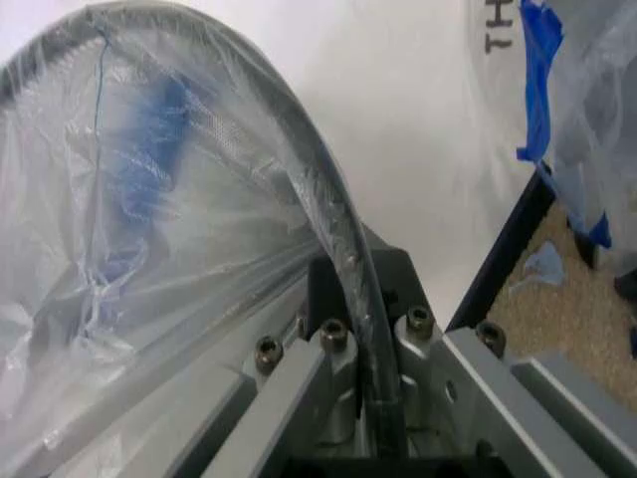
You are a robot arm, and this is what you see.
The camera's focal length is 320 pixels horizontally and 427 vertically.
Prompt: how far away is point [576, 166] from the camera in this shot
(Unit: mm)
Response: around 300 mm

Prompt: Give me the range from the camera to point [40, 264]. (Unit: mm)
Response: around 166 mm

Prompt: Distance of point [158, 315] from the lens? (Unit: mm)
Response: around 175 mm

Prompt: checking depth order, point [188, 34] or point [84, 264] nearer the camera?
Response: point [188, 34]

Prompt: Compute the depth of point [488, 290] in camera coordinates. (Unit: mm)
Response: around 486 mm

Prompt: How far away from the viewer does point [240, 182] sit? (Unit: mm)
Response: around 170 mm

